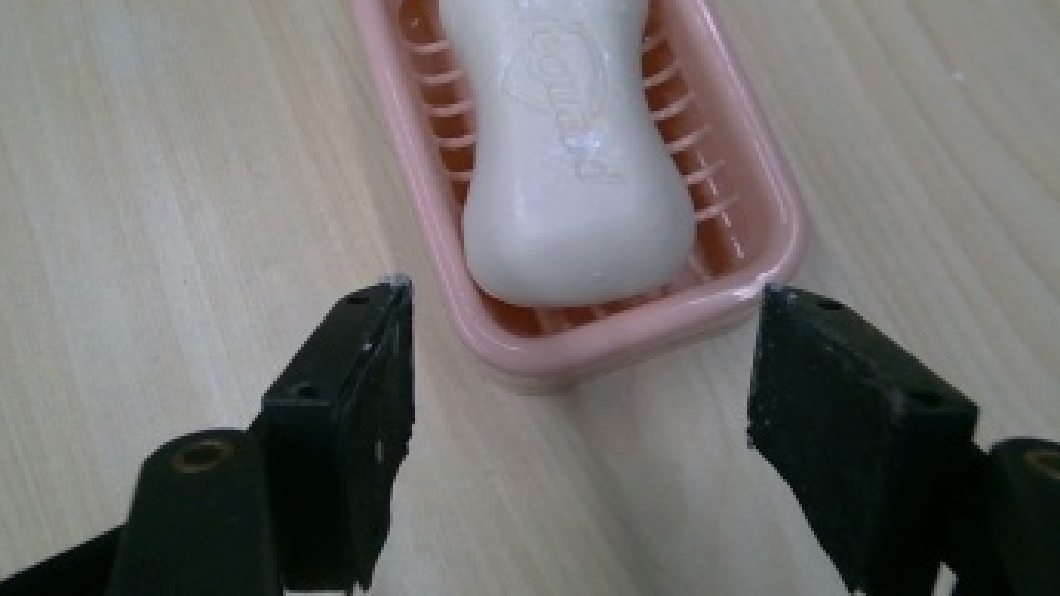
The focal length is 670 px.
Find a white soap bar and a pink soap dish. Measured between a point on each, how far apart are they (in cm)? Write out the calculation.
White soap bar: at (579, 222), depth ≈ 13.6 cm
Pink soap dish: at (548, 348), depth ≈ 14.7 cm
Offset in the image plane ≈ 2.7 cm
Depth offset = 14.7 - 13.6 = 1.1 cm
Total distance = √(offset in the image plane² + depth offset²) = √(2.7² + 1.1²) = 2.9 cm
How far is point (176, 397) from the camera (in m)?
0.178
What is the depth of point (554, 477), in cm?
17.1
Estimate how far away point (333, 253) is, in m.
0.186
